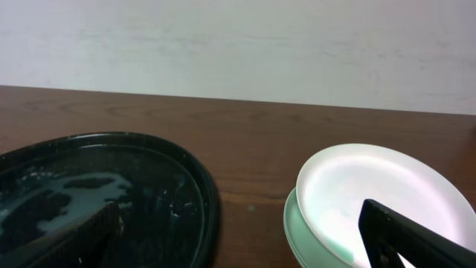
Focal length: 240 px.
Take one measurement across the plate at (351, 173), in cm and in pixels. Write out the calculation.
Real span ≈ 18.3 cm
Opposite edges: (302, 214), (457, 190)
Span in pixels = √((457 - 302)² + (214 - 190)²) = 157 px
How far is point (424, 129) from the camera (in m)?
0.50
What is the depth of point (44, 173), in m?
0.34
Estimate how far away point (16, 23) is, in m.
0.56
